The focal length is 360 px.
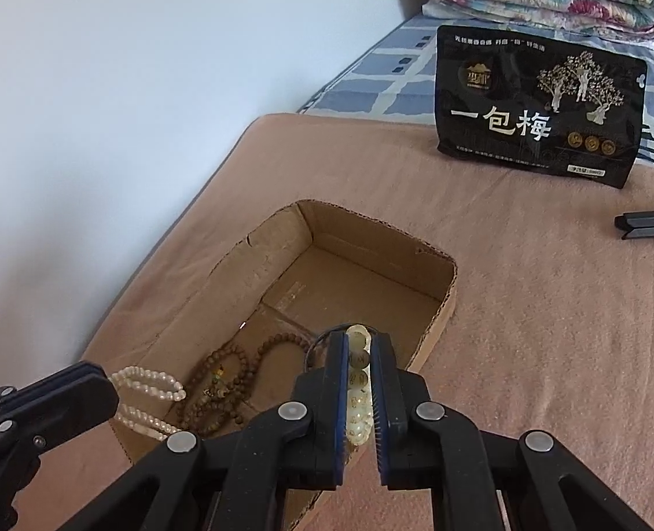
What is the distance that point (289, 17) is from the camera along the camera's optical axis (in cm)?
51.1

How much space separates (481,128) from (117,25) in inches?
17.37

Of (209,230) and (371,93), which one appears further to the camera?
(371,93)

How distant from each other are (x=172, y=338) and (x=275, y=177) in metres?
0.256

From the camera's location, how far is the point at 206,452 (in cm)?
7.2

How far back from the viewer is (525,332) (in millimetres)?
251

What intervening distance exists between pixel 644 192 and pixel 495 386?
0.296m

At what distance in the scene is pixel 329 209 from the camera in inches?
12.03

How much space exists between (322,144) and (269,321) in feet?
0.863

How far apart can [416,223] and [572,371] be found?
206 millimetres

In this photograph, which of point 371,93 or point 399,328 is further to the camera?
point 371,93

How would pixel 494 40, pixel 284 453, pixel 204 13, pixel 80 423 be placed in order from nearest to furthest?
pixel 284 453
pixel 80 423
pixel 494 40
pixel 204 13

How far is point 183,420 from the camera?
27.2 centimetres

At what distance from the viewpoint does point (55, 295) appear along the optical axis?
33.8cm

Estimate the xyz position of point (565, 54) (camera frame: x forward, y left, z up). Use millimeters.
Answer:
(246, -233, 208)

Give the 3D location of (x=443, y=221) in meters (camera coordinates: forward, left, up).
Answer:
(0.340, -0.116, 0.043)

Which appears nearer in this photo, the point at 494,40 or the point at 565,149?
the point at 494,40

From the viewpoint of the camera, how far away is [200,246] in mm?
413

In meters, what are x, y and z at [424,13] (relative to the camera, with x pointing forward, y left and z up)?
(0.782, -0.260, 0.702)

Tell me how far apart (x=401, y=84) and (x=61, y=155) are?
54.5cm

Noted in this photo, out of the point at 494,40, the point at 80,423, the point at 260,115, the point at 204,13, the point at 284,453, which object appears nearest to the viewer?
the point at 284,453

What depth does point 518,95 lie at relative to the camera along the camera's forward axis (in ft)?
0.988

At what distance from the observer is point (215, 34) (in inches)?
16.37
